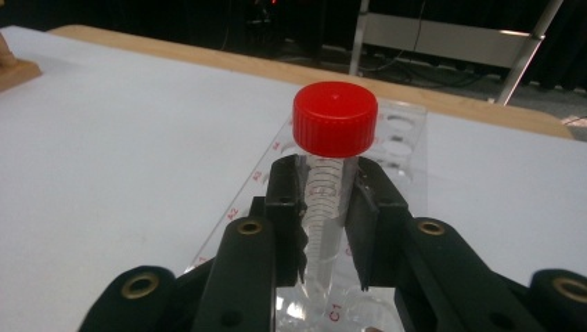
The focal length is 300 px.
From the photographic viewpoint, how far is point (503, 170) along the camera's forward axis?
0.833 feet

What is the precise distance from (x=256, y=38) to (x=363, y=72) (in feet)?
2.160

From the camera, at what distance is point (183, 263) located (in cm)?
18.0

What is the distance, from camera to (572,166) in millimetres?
260

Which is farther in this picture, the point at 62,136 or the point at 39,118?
the point at 39,118

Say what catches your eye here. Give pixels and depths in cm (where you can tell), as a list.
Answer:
- red cap [334, 119]: 5.6 cm
- clear plastic rack [404, 136]

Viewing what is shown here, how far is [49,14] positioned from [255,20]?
36.33 inches

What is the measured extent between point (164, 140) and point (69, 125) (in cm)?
9.8

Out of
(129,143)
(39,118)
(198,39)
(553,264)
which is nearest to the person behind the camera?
(553,264)

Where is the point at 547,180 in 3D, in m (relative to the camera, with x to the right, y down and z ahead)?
(0.210, 0.013, 0.246)

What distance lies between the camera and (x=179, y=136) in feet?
0.904

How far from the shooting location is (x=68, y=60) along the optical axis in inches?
15.46

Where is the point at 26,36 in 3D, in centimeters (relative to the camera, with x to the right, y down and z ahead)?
(-40.2, -19.5, 45.2)

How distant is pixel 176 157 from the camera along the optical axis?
253 millimetres

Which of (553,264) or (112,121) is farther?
(112,121)

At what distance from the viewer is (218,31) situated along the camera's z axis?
57.52 inches

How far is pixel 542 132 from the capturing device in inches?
13.29

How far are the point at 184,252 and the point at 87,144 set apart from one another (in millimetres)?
154
